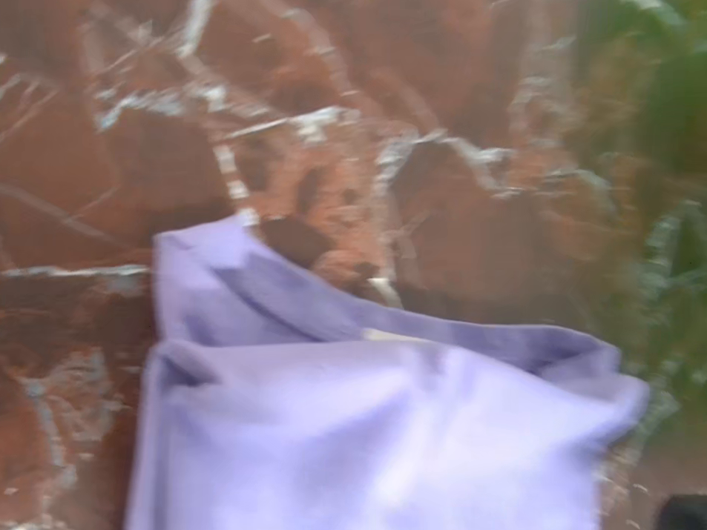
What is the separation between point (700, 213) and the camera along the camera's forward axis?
14.37 inches

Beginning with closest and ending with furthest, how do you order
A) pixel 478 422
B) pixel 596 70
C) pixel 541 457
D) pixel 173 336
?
pixel 173 336 < pixel 478 422 < pixel 541 457 < pixel 596 70

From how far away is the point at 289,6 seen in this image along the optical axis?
0.200 m

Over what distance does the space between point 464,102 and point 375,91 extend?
0.164 feet

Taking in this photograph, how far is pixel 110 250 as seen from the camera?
145mm

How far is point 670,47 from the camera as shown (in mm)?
364

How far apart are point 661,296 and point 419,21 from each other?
20.3cm

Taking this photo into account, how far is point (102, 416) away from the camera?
0.135m

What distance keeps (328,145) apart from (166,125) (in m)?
0.064

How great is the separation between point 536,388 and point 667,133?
217 mm

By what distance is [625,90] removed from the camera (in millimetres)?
330

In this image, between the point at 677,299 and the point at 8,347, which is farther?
the point at 677,299

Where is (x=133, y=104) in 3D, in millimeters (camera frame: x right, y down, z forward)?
(-71, -49, 157)

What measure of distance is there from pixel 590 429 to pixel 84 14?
229mm

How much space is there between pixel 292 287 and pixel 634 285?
0.216 metres

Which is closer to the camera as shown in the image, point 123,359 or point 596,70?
point 123,359

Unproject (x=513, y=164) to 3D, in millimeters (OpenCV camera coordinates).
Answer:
(70, -41, 267)

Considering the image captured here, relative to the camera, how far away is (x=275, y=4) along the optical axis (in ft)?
0.644

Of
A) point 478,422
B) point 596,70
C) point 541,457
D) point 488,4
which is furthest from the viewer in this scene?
point 596,70

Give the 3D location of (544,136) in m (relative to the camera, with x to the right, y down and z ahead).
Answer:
(0.088, -0.056, 0.283)

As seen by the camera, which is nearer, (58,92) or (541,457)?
(58,92)

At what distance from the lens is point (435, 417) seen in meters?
0.177

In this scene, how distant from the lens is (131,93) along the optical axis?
0.157 m
